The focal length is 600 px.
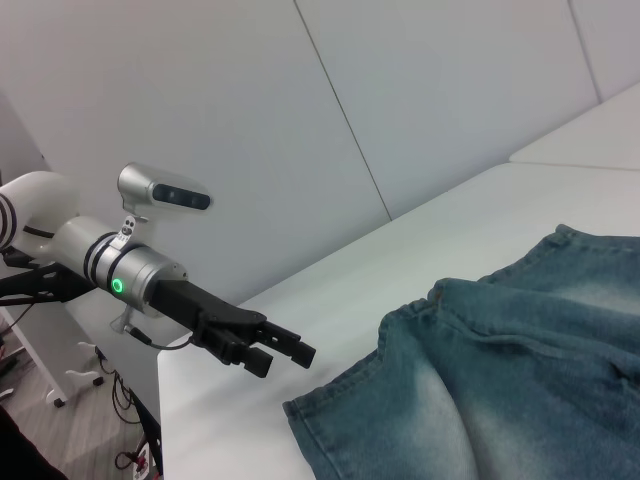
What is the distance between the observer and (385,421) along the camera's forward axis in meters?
0.468

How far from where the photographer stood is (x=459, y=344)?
1.633ft

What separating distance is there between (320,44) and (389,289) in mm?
373

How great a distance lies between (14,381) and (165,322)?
3379 mm

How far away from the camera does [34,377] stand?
11.955 ft

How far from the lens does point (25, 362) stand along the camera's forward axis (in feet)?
12.757

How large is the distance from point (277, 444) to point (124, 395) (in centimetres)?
167.5

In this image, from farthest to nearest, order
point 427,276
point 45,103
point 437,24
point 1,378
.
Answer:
1. point 1,378
2. point 437,24
3. point 45,103
4. point 427,276

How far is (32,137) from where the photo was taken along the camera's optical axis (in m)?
0.785

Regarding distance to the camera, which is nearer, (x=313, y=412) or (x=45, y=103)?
(x=313, y=412)

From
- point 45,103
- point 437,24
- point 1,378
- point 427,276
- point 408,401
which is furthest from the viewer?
point 1,378

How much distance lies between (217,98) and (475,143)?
402 mm

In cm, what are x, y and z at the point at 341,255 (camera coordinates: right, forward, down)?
(2.3, 88.7, 2.1)

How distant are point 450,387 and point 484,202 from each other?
0.406 m

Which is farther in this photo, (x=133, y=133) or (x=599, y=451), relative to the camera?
(x=133, y=133)

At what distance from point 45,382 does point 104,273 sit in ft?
10.653

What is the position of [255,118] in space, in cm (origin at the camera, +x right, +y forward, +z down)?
(-9.9, 85.4, -17.3)

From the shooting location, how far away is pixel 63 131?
2.601 ft

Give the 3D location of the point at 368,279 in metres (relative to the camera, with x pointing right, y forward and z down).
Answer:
(0.053, 0.756, 0.048)

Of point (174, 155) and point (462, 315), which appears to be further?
point (174, 155)

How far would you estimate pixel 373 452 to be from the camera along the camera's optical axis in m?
0.441

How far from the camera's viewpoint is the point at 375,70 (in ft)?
2.888

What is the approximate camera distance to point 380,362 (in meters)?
0.537
